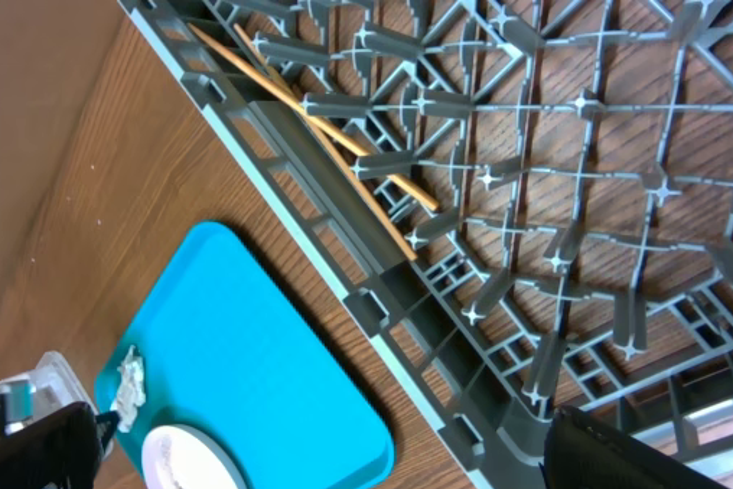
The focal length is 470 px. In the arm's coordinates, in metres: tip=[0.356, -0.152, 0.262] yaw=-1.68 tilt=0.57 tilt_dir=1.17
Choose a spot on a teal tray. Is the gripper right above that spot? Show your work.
Teal tray: at (246, 377)
Spot straight below the gripper: (530, 217)
Gap right in the image ≈ -0.266 m
Gap up in the image ≈ -0.204 m
Image right, in the arm's axes = (cos(yaw), sin(yaw)) = (cos(-1.68), sin(-1.68)) = (-0.109, -0.994)
Image up, in the arm's axes = (-sin(yaw), cos(yaw)) = (0.994, -0.109)
Move = gap right × image right + gap up × image up = -0.266 × (-0.109, -0.994) + (-0.204) × (0.994, -0.109) = (-0.174, 0.287) m
Goal = tip + move = (0.356, -0.152) + (-0.174, 0.287) = (0.182, 0.135) m
Length of the move = √((-0.174)² + 0.287²) = 0.336 m
Lined up (within 0.02 m)? 0.336 ≥ 0.02, so no
